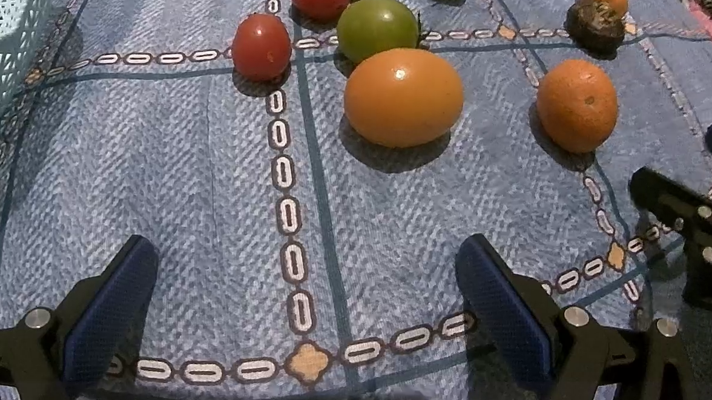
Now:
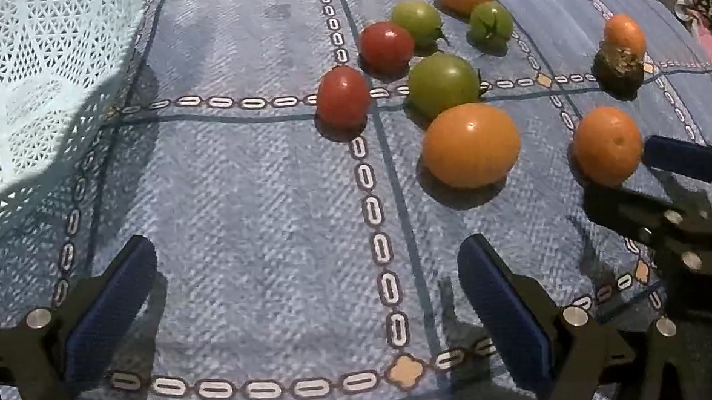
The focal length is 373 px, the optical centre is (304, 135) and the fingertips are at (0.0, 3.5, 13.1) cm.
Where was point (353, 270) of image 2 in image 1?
[254, 239]
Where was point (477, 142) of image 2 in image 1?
[407, 92]
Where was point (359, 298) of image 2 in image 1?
[258, 272]
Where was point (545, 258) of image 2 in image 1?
[494, 234]
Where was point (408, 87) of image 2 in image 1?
[338, 35]
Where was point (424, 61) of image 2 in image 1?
[355, 5]
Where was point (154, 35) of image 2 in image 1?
out of view
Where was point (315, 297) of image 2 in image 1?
[209, 268]
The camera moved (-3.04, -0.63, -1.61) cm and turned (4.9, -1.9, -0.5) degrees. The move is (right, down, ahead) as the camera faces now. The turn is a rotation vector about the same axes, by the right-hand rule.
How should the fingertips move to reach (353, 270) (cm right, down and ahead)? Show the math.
In image 1: (254, 239)
Lens distortion: small
With the camera's turn undone = (254, 239) rotated by (-4.9, 1.9, 0.5) degrees = (264, 273)
Parallax in x = 264 − 353 = -89 px
Pixels from centre = 264 − 304 = -40 px
Depth = (focal length × move right − pixels from centre × move ahead) / parallax = (373 × (-3.04) − (-40) × (-1.61)) / (-89) = (-1133.92 − 64.4) / (-89) = -1198.32 / (-89) = 13.5 cm
Right of the camera ≈ 1.9 cm
Down from the camera ≈ 5.1 cm
Offset = (right, down, depth) − fingertips = (1.9, 5.1, 13.5) − (0.0, 3.5, 13.1) = (1.9, 1.6, 0.4) cm
Would closing now pinch that exact spot? maybe
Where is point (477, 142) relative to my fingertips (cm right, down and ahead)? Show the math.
In image 1: (407, 92)
Lens distortion: too large to triangulate
Estimated depth ≈ 13.0 cm
Right of the camera ≈ 6.5 cm
Down from the camera ≈ 0.3 cm
Offset = (right, down, depth) − fingertips = (6.5, 0.3, 13.0) − (0.0, 3.5, 13.1) = (6.5, -3.2, -0.1) cm
Would closing now pinch that exact spot? no
